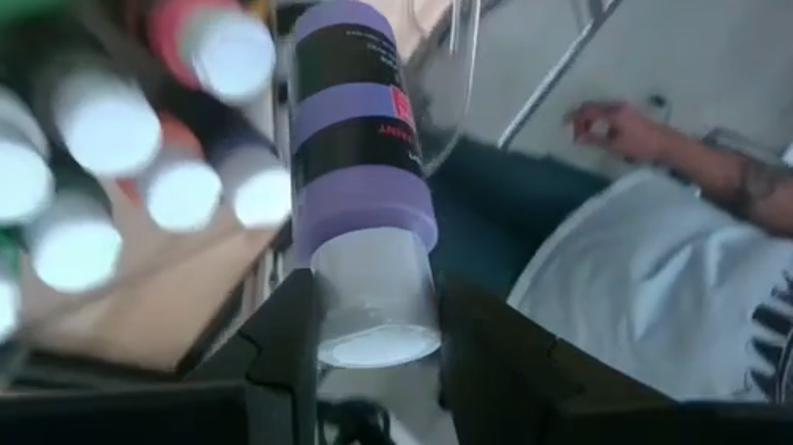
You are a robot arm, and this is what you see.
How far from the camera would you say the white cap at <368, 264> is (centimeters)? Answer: ~10.2 cm.
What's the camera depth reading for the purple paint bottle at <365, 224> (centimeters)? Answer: ~10.8 cm.
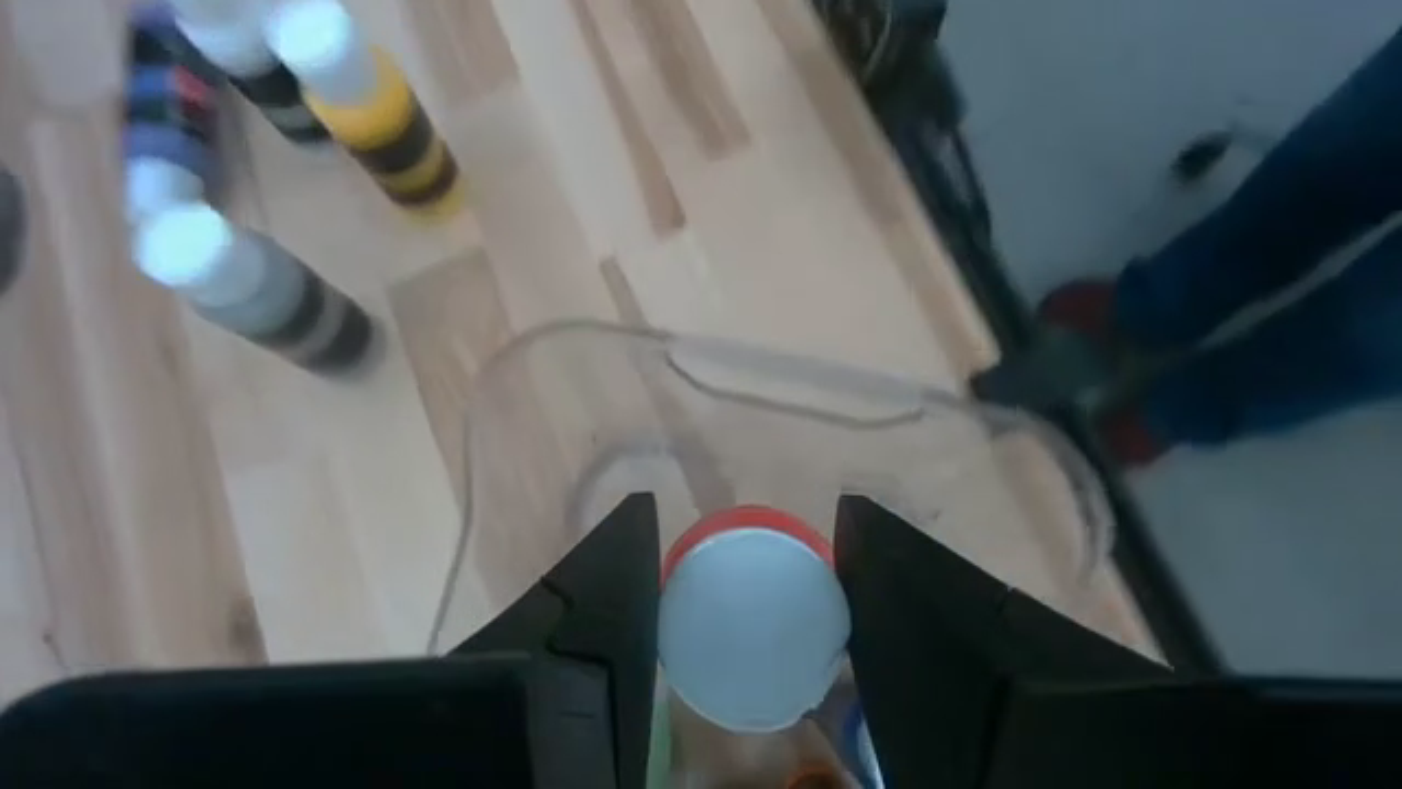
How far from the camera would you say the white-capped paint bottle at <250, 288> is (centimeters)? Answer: ~22.2 cm.
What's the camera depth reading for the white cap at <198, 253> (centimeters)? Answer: ~20.6 cm.
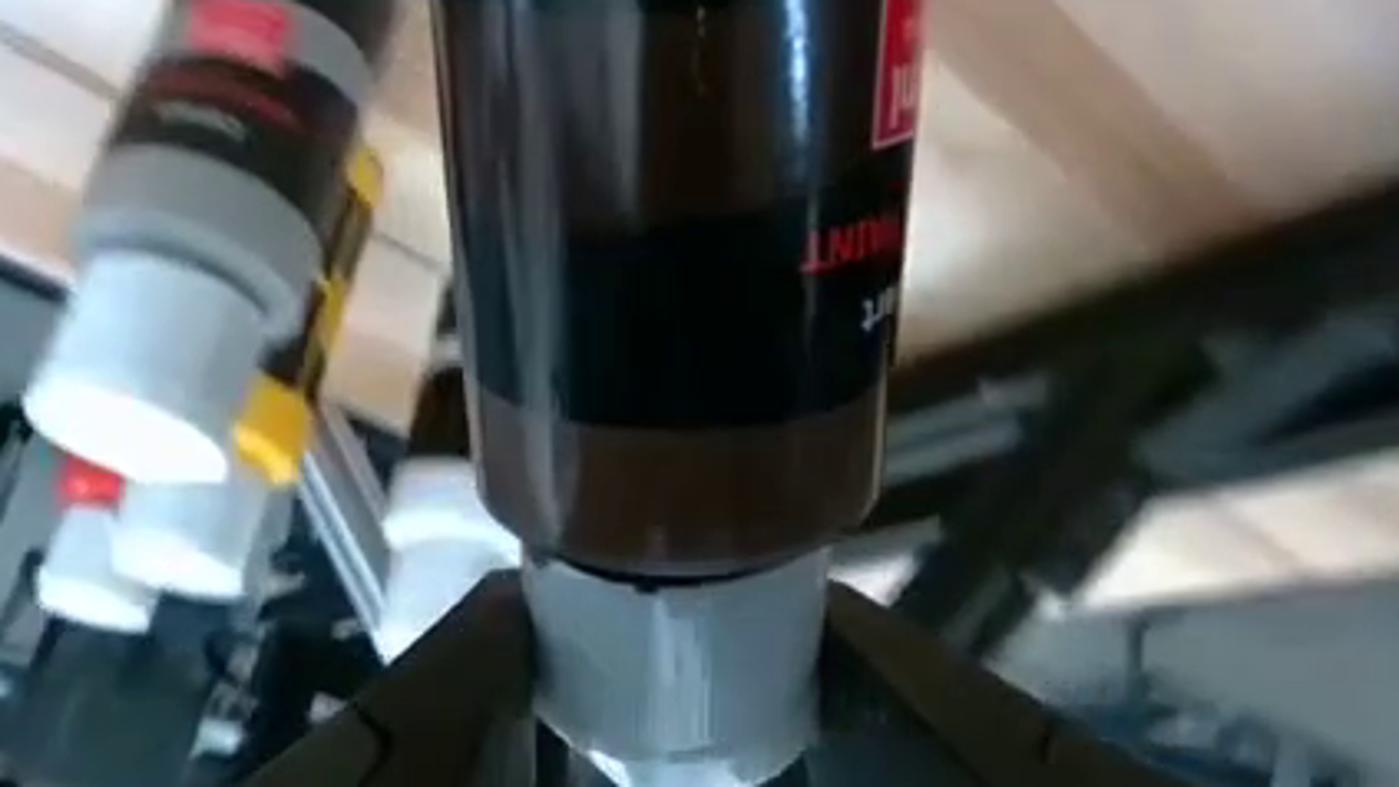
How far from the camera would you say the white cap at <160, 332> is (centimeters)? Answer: ~14.0 cm.
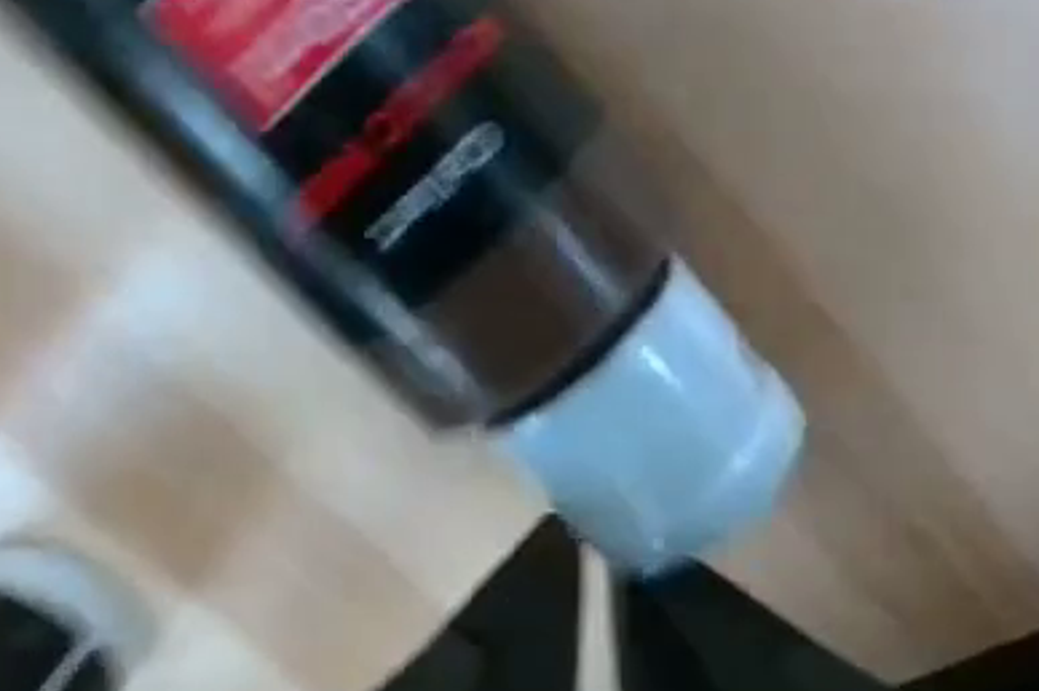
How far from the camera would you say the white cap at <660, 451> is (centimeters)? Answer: ~8.3 cm.
